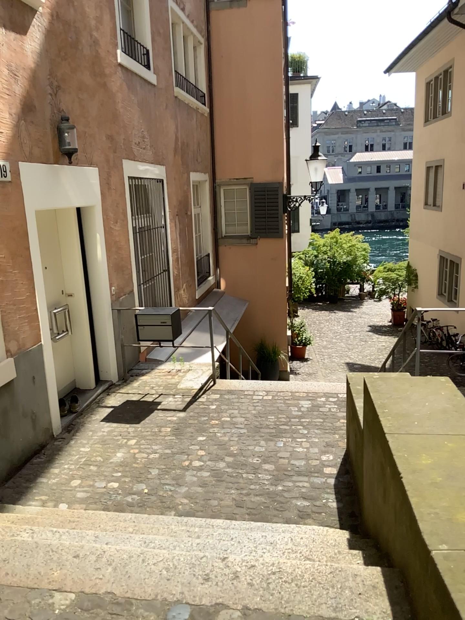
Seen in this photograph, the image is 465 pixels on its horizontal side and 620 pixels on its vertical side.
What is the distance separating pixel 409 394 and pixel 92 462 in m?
2.66

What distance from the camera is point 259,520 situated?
3326mm

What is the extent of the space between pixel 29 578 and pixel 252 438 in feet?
8.82

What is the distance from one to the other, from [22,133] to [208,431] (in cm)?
300

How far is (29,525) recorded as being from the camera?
254 centimetres

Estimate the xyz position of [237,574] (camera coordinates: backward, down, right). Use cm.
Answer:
(-207, 107, 2)

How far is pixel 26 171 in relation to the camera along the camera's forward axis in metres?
4.49

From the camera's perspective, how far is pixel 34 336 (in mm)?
4270

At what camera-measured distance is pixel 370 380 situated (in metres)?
3.05

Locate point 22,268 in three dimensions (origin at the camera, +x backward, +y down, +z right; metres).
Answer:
(-4.15, -0.32, -1.70)

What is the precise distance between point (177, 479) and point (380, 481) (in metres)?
1.90

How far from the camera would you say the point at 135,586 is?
6.55 ft

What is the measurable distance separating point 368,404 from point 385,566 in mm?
869

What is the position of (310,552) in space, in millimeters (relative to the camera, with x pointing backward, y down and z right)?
(-2303, 1091, 342)

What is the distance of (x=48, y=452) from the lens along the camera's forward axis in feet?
14.4

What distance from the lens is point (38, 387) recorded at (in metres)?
4.37

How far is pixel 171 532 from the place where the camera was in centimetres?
256

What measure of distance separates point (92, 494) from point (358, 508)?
1.89 metres
